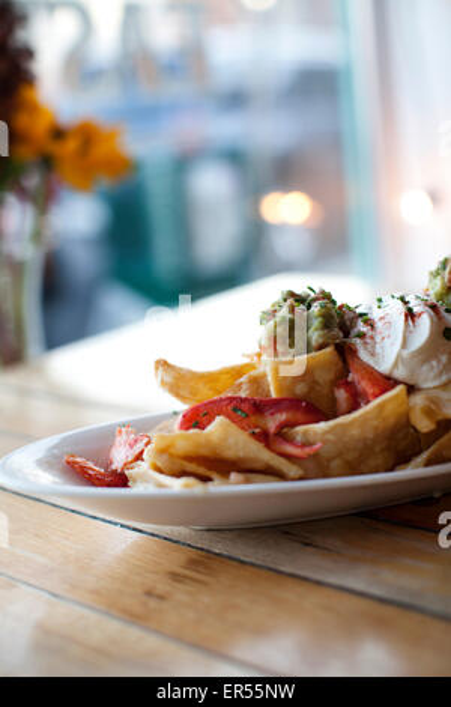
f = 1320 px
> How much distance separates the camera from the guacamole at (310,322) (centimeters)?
62.9 cm.
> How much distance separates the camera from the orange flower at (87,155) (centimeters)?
106.7 cm.
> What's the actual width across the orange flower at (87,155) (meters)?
0.065 m.
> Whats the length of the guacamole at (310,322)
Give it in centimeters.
4.5 cm.
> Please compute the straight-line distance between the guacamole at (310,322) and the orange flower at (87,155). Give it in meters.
0.486 m.
